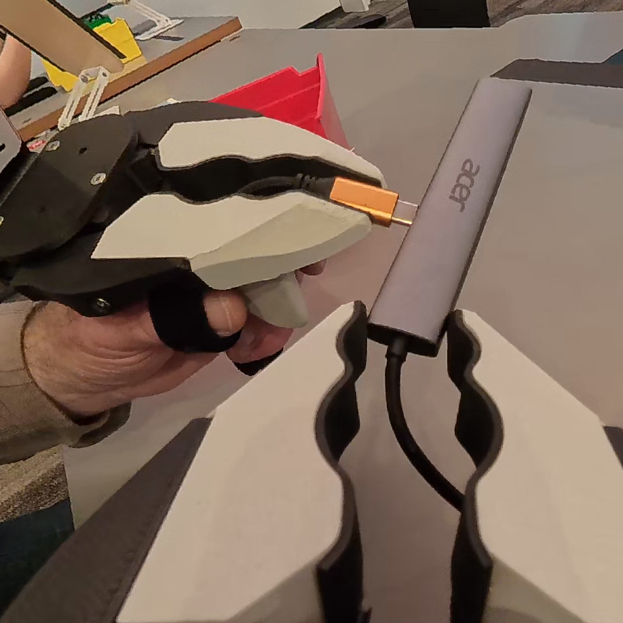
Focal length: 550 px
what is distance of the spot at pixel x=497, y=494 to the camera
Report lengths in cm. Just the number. 7.4
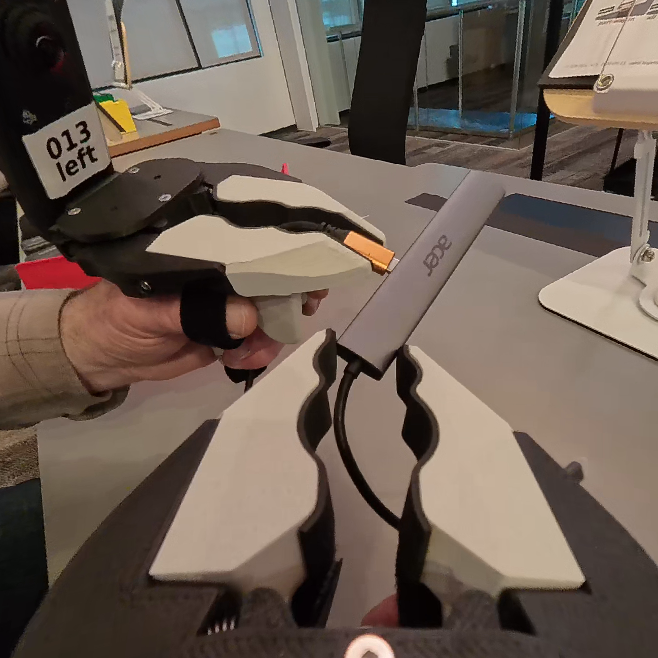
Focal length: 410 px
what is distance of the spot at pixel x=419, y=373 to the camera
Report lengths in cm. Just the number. 11.0
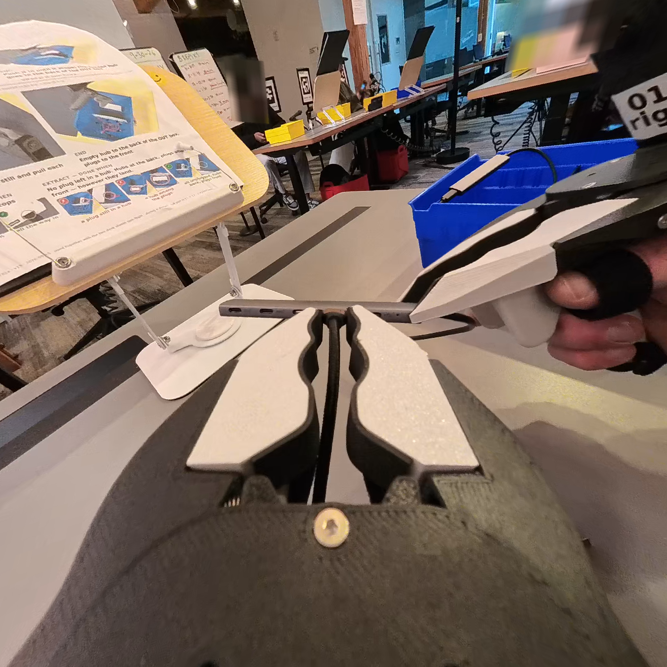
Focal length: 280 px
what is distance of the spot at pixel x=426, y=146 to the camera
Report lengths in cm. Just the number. 393.8
